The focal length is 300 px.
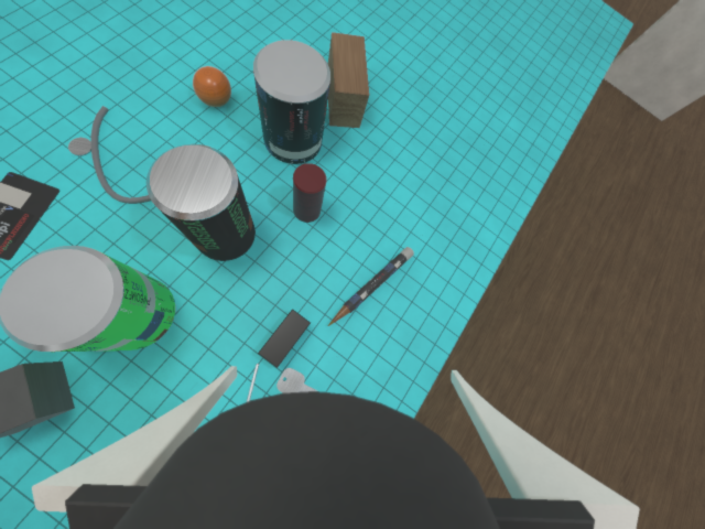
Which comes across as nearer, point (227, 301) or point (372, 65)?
point (227, 301)

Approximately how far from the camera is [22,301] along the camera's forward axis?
20.2cm

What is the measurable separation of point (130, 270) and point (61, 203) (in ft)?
0.56

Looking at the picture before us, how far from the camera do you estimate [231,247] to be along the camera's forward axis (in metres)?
0.30

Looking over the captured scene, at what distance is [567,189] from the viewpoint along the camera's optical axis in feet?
4.37

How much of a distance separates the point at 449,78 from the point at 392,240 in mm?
293

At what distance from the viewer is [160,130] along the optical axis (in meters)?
0.37

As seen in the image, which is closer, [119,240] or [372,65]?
[119,240]

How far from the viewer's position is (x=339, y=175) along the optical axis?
395 mm

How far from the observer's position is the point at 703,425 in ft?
3.77

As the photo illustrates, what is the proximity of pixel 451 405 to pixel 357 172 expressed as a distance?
892 millimetres

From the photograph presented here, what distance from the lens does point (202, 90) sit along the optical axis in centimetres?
35.4

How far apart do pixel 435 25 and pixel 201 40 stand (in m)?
0.36

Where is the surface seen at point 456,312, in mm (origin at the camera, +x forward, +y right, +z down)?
(375, 128, 59)

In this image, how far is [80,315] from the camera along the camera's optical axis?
0.21 metres

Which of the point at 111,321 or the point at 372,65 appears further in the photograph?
the point at 372,65

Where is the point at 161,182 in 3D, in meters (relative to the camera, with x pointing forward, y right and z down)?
(0.228, -0.143, -0.061)
